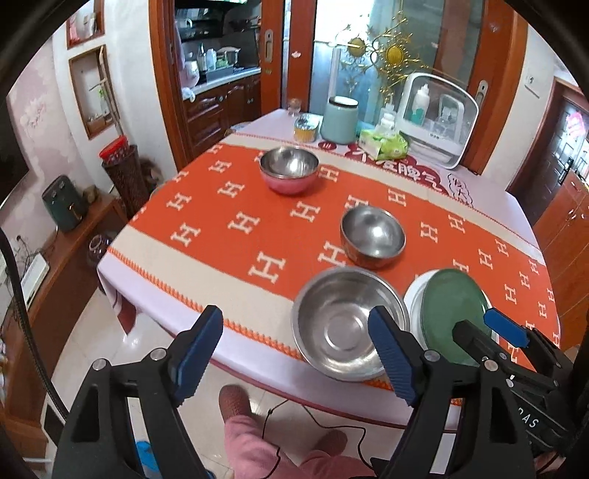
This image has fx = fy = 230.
In this photo, does the large steel bowl at <346, 324> lie less than 400 millimetres from the point the shot was taken from? Yes or no? Answer: Yes.
In this photo, does the orange cloth at <228, 228> lie less than 190 millimetres from the point the shot was taken from? Yes or no? Answer: No.
In this photo, does the pink bowl at <289, 170> lie less than 300 millimetres from the point the shot was taken from? Yes or no? Answer: No.
In this photo, does the green plate at <453, 313> lie less than 220 millimetres from the point the shot was taken from? Yes or no? Answer: No.
In this photo, does the point at <351, 180> lie less than 260 millimetres from the point the shot was taken from? Yes or no? Answer: No.
In this photo, does the point at <342, 82> lie less than 480 millimetres from the point the shot was taken from? Yes or no? Answer: No.
Please verify whether the lens is less than 2000 millimetres from the point at <312, 434>. Yes or no? Answer: Yes.
